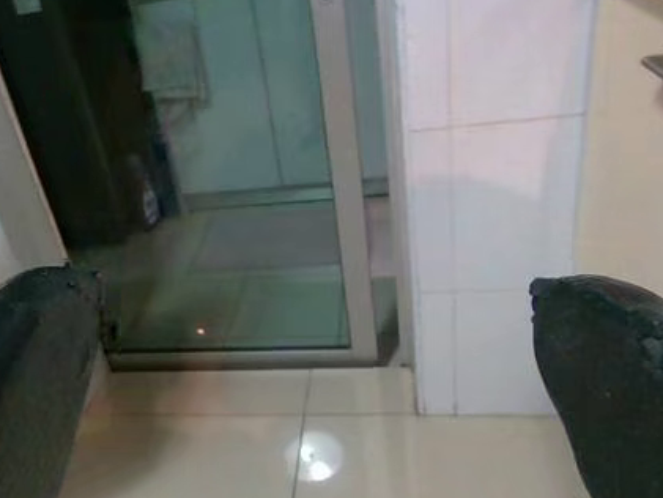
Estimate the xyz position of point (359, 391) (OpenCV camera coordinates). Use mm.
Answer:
(52, 276, 1251)

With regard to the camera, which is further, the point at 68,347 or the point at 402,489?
the point at 402,489

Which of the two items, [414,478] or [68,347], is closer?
[68,347]

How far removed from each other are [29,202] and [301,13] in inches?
24.37

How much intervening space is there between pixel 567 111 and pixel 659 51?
0.561ft

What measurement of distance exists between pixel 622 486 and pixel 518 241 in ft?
2.884

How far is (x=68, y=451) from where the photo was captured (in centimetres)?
8.4

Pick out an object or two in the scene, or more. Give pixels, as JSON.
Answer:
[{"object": "glass door", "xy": [243, 174]}]

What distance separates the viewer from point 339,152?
1042mm

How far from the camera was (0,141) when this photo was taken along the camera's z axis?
1.064m

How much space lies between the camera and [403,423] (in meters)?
1.172

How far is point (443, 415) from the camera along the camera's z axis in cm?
113.5

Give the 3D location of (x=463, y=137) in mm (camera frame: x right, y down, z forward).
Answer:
(176, -150, 871)

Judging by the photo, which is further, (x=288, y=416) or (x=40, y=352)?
(x=288, y=416)

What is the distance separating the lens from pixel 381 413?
1.200 m

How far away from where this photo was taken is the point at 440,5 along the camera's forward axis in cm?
79.5

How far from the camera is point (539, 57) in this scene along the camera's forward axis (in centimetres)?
80.8

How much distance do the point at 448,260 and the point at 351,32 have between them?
376mm
